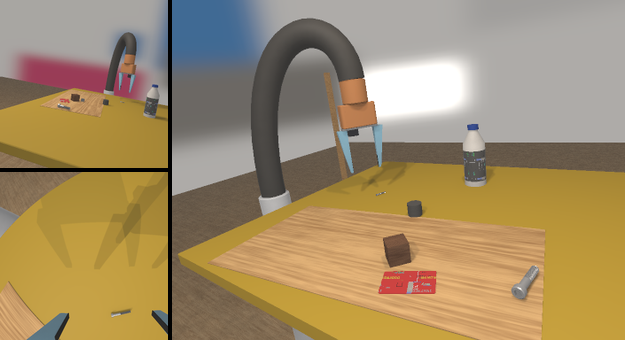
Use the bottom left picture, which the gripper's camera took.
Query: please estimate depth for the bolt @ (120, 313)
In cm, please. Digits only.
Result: 16
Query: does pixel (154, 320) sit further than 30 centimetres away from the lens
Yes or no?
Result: no
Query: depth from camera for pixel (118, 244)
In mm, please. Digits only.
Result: 164
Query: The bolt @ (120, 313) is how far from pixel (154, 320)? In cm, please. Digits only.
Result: 7
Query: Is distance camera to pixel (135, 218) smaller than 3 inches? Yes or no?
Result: no
